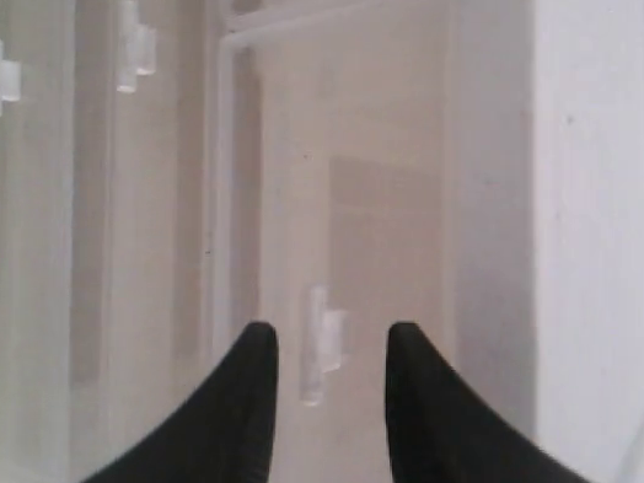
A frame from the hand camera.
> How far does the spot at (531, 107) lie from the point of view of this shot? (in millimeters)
120 millimeters
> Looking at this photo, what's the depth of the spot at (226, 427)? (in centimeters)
8.1 centimeters
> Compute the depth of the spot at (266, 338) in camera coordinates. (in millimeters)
108 millimeters
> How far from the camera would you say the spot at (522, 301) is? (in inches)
4.8 inches
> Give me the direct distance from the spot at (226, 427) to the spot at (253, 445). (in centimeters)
1.0 centimeters
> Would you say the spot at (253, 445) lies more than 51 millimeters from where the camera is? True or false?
True
